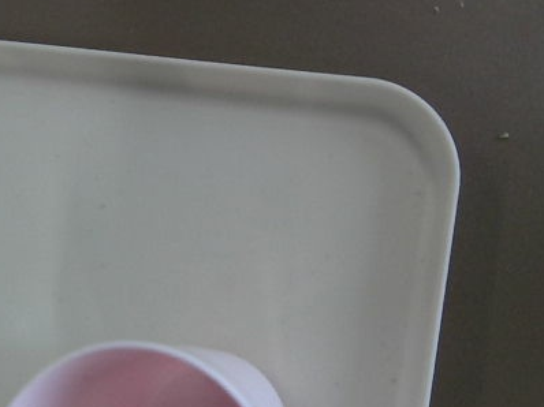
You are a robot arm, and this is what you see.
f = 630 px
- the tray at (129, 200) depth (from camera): 24.6 cm
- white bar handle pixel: not in the image
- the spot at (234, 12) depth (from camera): 25.1 cm
